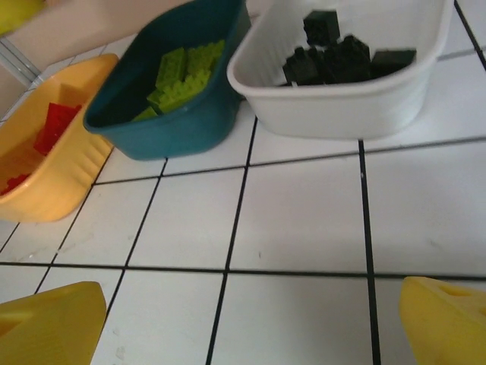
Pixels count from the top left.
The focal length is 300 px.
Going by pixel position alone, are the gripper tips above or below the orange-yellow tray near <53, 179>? The gripper tips appear below the orange-yellow tray near <53, 179> in the camera image.
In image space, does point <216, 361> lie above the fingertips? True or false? False.
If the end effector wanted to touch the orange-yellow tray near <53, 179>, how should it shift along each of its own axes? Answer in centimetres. Move the gripper 19.2 centimetres left, 5.4 centimetres down and 20.1 centimetres forward.
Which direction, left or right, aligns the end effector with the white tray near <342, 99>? Pretty sure it's right.
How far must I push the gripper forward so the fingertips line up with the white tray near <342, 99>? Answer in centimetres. 14.2 centimetres along the approach axis.
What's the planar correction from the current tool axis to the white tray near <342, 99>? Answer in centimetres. To center the white tray near <342, 99> on the tool axis, the gripper moves 6.6 centimetres right and 3.4 centimetres up.
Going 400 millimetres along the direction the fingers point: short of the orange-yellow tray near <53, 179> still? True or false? False.
